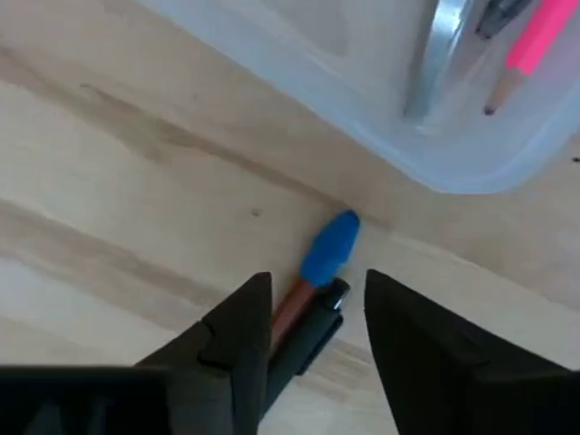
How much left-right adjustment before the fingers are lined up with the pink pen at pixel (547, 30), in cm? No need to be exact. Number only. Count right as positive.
+6

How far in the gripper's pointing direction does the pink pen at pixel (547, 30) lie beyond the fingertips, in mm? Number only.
16

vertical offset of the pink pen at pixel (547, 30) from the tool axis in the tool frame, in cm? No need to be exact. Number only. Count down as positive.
-7

